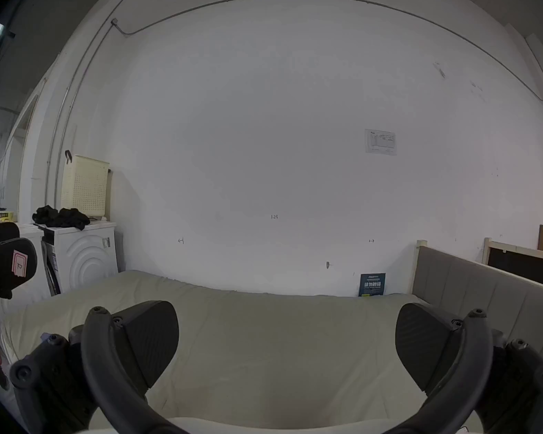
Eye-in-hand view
Operator: Could you estimate how far point (165, 93) is from the camera (inches)? Leave out the unit.
Robot: 49.8
Operator: Work out how far point (248, 162) is from the camera's viewpoint. Answer in inches. Leave out the unit.
Robot: 46.7
Operator: Checking: how far is point (390, 227) from my camera right now (inches)? Leave out the unit.
Robot: 42.7
Operator: Now find how far point (369, 158) is from point (337, 190). Answer in inches. Leave out the unit.
Robot: 11.8
